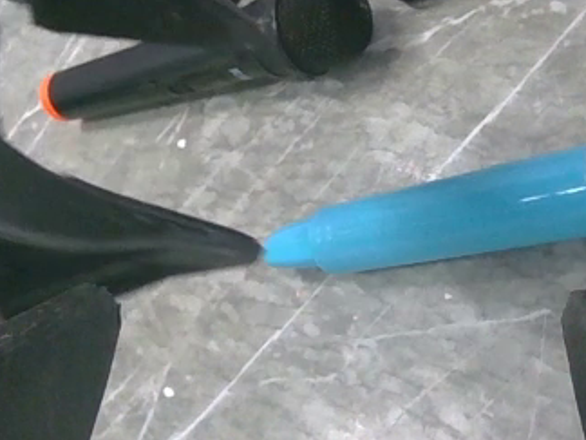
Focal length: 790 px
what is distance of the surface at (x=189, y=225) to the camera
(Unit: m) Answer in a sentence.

The camera depth at the surface at (x=189, y=225) is 0.228 meters.

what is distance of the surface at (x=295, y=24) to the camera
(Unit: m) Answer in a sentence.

The camera depth at the surface at (x=295, y=24) is 0.371 meters.

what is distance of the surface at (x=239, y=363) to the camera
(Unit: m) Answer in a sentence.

The camera depth at the surface at (x=239, y=363) is 0.403 meters.

